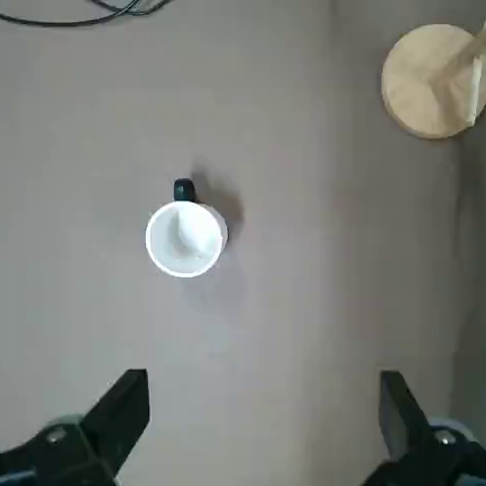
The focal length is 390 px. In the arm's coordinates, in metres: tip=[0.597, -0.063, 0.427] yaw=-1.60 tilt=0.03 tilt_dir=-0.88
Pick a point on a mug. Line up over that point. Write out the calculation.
Mug: pixel (185, 230)
Going straight down, the gripper lands at: (280, 251)
Gap right in the picture ~ -0.138 m
Gap up in the picture ~ 0.033 m
Picture right, in the arm's axes = (cos(yaw), sin(yaw)) = (cos(-1.60), sin(-1.60)) = (-0.029, -1.000)
Picture up, in the arm's axes = (-sin(yaw), cos(yaw)) = (1.000, -0.029)
Move = gap right * picture right + gap up * picture up = -0.138 * (-0.029, -1.000) + 0.033 * (1.000, -0.029) = (0.037, 0.137) m
Goal = tip + move = (0.597, -0.063) + (0.037, 0.137) = (0.634, 0.074) m
Distance to move = sqrt(0.037**2 + 0.137**2) = 0.142 m
Lined up to begin with (within 0.02 m)? 0.142 >= 0.02, so no
